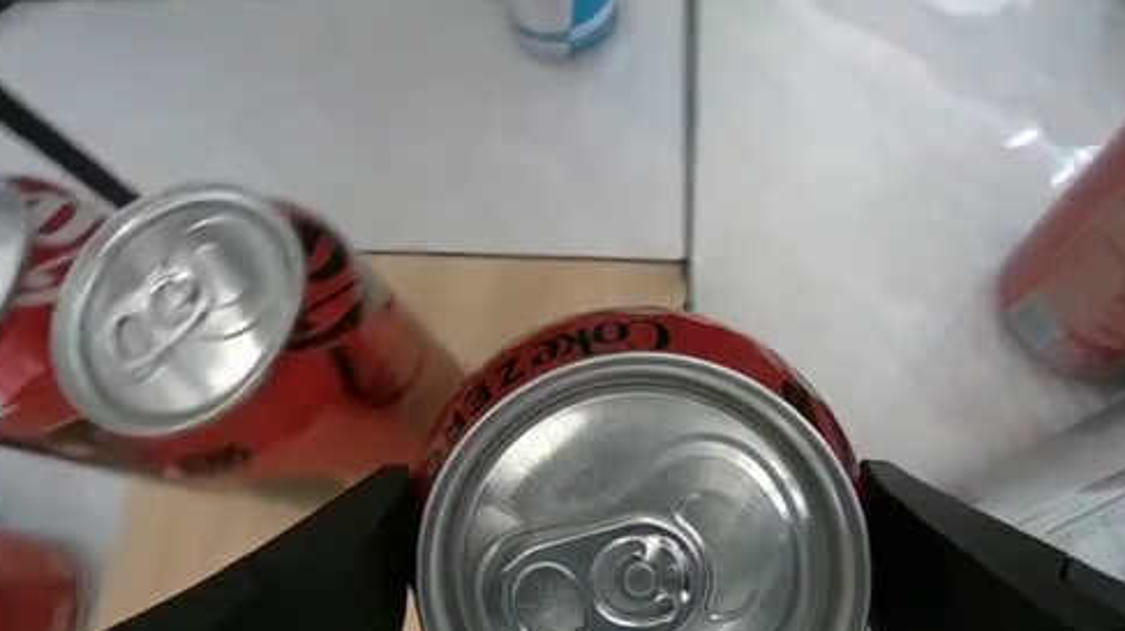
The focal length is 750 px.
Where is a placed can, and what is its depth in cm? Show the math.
Location: (643, 576)
Endpoints: (421, 542), (867, 542)
Apparent size = 867 - 421 = 446 px
Actual size ≈ 5.3 cm
Depth = focal length · actual size / apparent size = 750 · 5.3 / 446 = 8.9 cm
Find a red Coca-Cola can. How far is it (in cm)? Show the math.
Location: (243, 354)
Endpoints: (153, 469), (341, 241)
Apparent size = √((341 - 153)² + (469 - 241)²) = 296 px
Actual size ≈ 6.1 cm
Depth = focal length · actual size / apparent size = 750 · 6.1 / 296 = 15.5 cm
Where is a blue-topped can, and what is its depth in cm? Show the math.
Location: (562, 10)
Endpoints: (510, 22), (616, 15)
Apparent size = √((616 - 510)² + (22 - 15)²) = 106 px
Actual size ≈ 4.9 cm
Depth = focal length · actual size / apparent size = 750 · 4.9 / 106 = 34.7 cm
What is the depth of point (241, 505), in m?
0.27
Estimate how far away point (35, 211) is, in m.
0.17
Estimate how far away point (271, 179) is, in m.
0.37
